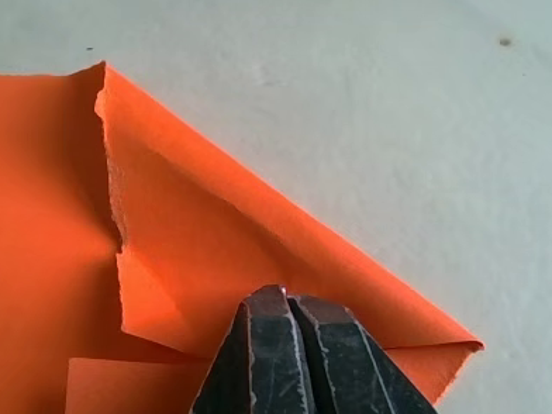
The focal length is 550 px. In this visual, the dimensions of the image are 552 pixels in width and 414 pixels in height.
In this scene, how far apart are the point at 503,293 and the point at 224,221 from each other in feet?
0.199

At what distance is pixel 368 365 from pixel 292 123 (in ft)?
0.265

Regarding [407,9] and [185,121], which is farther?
[407,9]

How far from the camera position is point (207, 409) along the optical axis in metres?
0.065

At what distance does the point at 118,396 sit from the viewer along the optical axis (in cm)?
8.8

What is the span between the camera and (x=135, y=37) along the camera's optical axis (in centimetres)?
15.3

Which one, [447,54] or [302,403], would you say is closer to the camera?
[302,403]

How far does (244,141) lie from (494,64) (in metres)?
0.078

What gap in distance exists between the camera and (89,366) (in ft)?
0.306

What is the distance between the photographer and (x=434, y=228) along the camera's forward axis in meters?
0.125

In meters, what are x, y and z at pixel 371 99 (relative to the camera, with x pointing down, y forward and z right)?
(-0.028, 0.148, 0.025)

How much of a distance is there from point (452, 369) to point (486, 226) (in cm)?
3.8

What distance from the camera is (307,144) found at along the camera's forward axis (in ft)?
0.448

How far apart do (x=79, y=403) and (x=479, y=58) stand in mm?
139

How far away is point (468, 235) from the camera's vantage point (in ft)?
0.410

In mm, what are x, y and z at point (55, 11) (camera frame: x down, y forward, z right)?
(-55, 156, -62)

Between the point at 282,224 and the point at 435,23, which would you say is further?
the point at 435,23

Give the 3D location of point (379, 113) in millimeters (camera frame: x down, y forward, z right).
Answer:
(-24, 145, 26)

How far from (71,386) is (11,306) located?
22 mm

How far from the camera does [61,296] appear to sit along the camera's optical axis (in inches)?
4.12

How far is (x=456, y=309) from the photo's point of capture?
0.373ft

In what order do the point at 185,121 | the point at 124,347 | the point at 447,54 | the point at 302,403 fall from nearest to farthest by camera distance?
the point at 302,403 < the point at 124,347 < the point at 185,121 < the point at 447,54

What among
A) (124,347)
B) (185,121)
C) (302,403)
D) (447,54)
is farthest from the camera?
(447,54)
